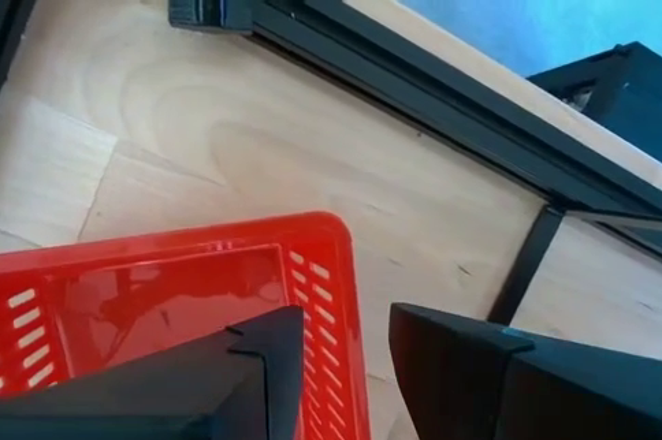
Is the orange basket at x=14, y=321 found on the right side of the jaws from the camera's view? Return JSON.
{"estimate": false}

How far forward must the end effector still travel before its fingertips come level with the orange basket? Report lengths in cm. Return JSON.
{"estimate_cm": 3.0}

